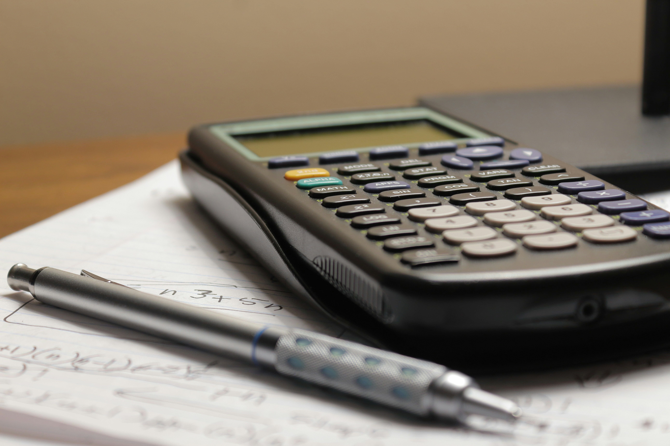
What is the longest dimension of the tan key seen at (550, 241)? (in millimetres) Around 12 millimetres, longest side.
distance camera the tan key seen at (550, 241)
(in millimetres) That's 221 millimetres.
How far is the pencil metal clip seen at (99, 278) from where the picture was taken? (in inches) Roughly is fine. About 10 inches from the camera.
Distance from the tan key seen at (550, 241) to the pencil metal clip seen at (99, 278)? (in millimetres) 112 millimetres
